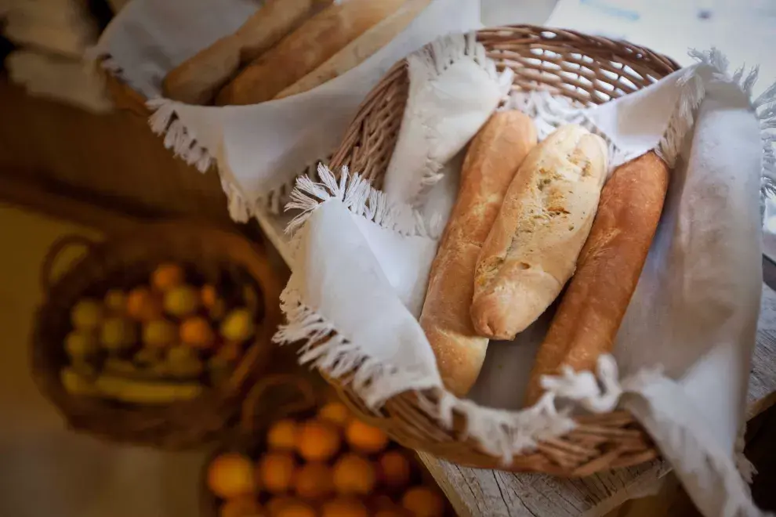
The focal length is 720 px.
**Question:** is the basket of orange fruit seen at (x=156, y=332) over 20 centimetres wide
**Answer:** yes

**Question:** What's the depth to the basket of orange fruit seen at (x=156, y=332)? Round it. Say it as you would aloud.
**Answer:** one hundred three centimetres

